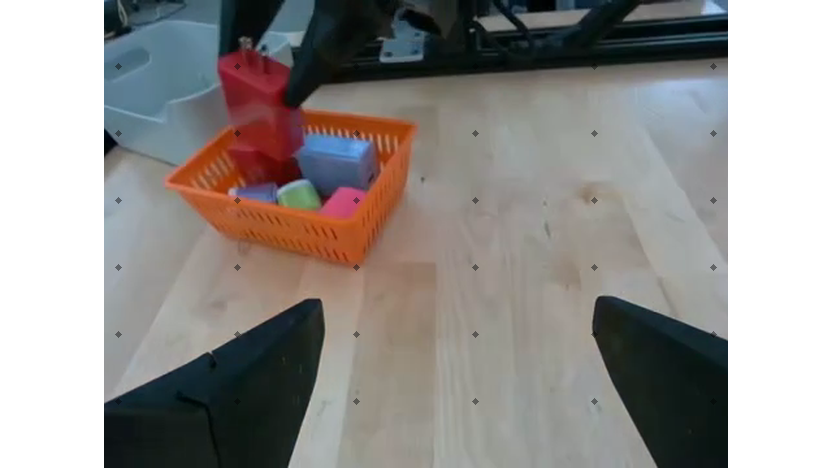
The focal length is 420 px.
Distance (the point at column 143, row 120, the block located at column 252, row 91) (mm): 180
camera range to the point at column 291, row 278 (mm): 293
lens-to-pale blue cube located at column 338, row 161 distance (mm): 312
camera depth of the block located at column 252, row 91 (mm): 256
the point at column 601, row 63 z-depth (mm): 463
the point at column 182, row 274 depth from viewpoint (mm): 305
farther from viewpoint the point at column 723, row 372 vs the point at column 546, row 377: point at column 546, row 377
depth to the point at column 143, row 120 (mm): 369
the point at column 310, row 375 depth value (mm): 96
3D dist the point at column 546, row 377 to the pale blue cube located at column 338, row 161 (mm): 202
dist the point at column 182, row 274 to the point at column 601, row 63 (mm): 461
